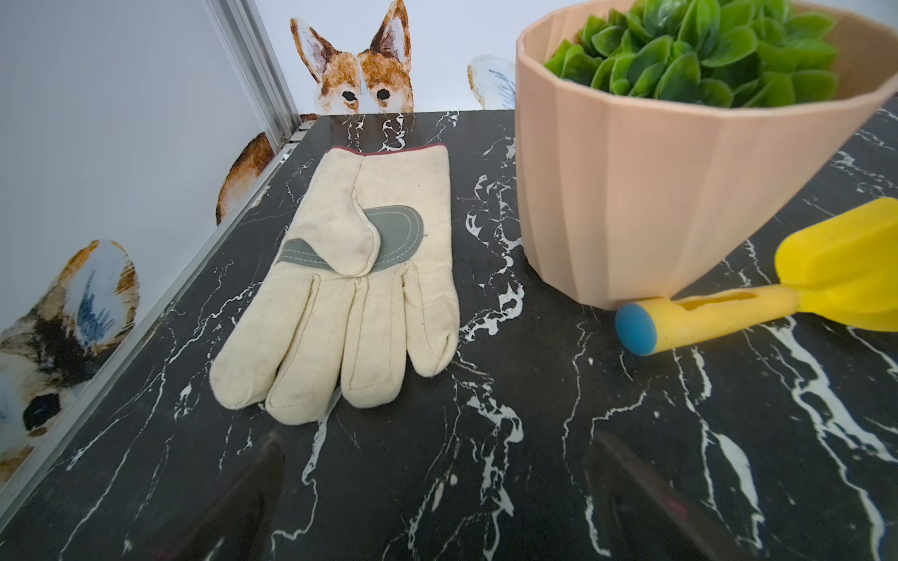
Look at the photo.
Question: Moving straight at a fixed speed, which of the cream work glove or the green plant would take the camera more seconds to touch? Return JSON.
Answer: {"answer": "the cream work glove"}

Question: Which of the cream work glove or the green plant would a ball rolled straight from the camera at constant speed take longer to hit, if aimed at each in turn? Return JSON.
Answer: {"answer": "the cream work glove"}

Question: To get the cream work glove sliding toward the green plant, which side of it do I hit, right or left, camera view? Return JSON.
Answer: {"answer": "left"}

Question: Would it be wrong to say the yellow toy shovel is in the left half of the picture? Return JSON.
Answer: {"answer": "yes"}

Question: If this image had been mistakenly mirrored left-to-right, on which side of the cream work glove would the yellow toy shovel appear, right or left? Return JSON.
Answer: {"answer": "left"}

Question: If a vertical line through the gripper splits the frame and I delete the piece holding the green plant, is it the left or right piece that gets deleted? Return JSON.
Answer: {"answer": "right"}

